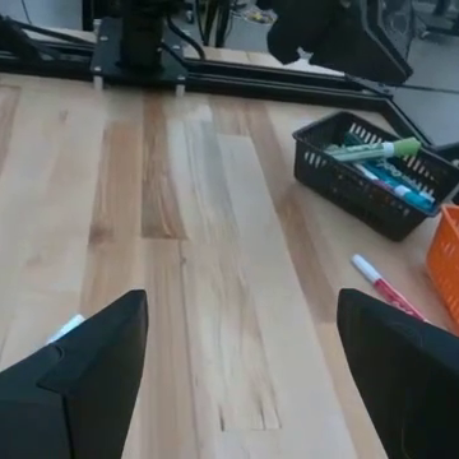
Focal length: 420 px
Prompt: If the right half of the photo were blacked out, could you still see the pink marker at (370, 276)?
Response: no

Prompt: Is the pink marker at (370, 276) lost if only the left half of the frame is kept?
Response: yes

